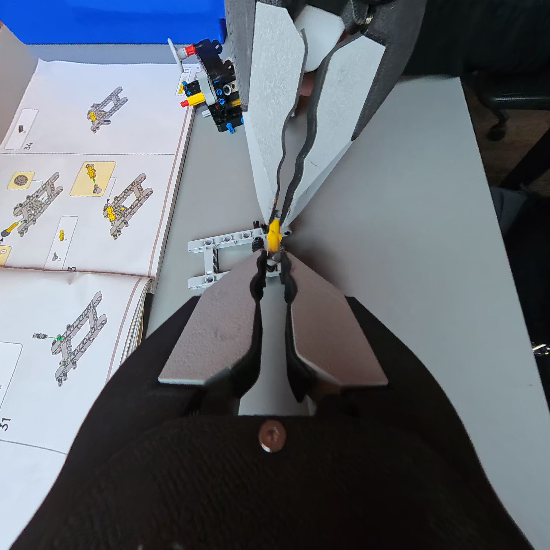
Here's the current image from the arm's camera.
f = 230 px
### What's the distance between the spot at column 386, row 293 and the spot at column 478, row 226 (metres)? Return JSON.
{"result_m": 0.101}

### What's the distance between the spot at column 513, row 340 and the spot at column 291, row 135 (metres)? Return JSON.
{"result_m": 0.251}

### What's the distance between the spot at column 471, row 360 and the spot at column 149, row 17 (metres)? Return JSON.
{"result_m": 0.460}

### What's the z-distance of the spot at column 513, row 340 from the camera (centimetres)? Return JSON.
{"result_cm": 16.4}

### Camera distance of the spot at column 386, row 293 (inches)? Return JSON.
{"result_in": 7.0}

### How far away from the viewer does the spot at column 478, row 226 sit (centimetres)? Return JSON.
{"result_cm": 19.3}

